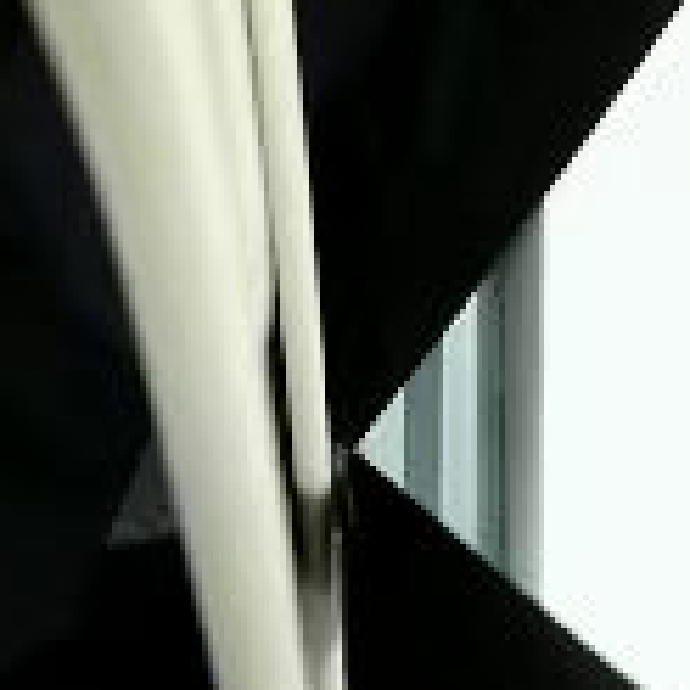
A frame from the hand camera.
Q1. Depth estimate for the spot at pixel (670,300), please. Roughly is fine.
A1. ~12 inches.

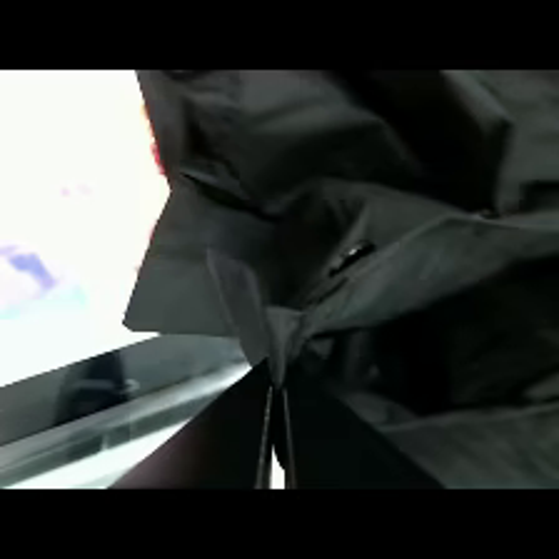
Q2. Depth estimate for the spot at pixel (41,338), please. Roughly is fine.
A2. ~13 inches.

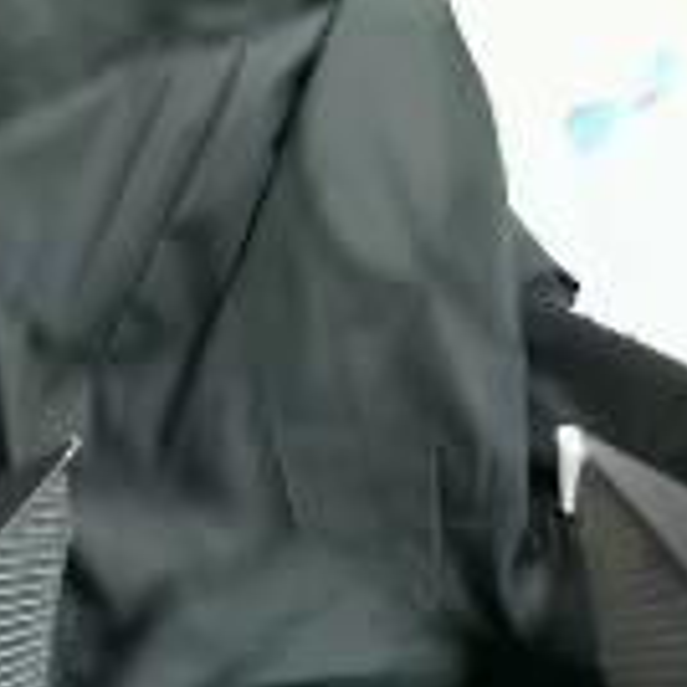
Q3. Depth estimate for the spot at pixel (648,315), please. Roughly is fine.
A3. ~29 inches.

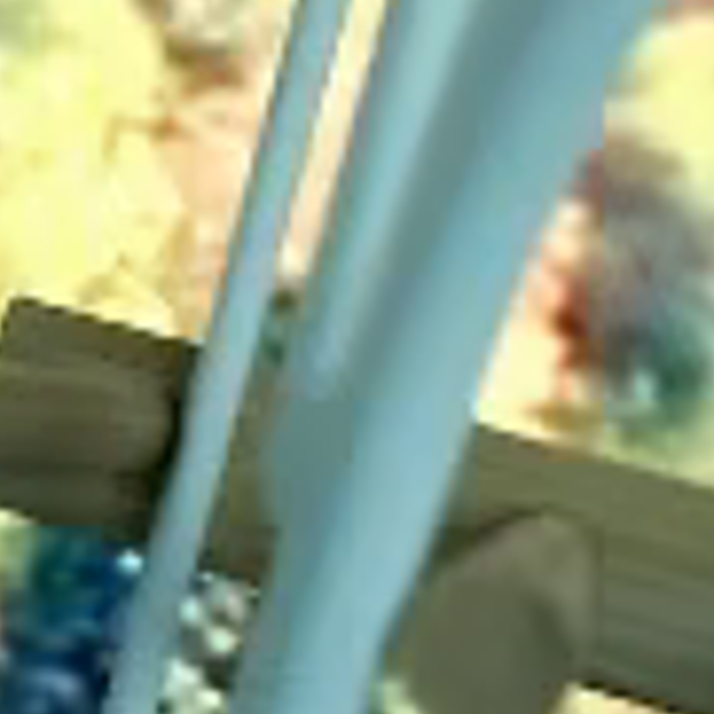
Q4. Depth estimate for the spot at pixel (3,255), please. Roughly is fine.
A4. ~8 inches.

